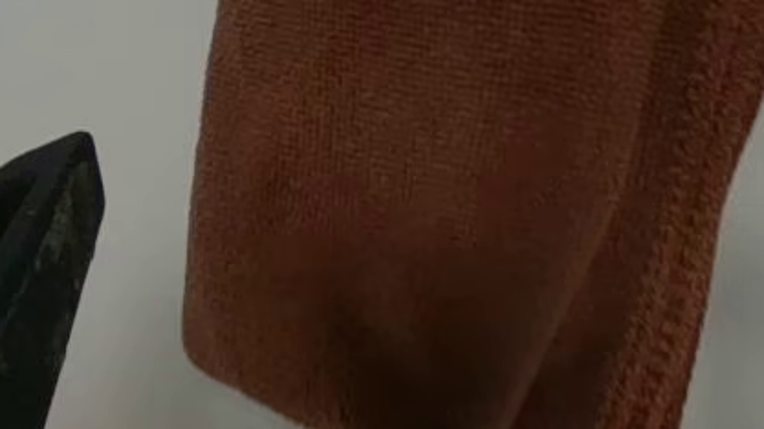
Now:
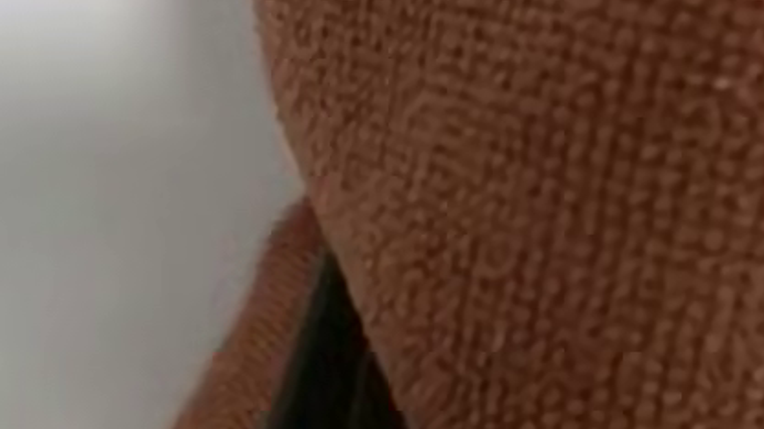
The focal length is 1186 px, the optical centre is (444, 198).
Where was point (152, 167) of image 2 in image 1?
hidden
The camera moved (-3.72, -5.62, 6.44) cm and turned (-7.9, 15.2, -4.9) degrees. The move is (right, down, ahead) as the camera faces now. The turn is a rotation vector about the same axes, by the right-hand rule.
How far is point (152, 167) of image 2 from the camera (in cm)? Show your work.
In image 1: hidden, so can't triangulate
Depth: about 15.0 cm
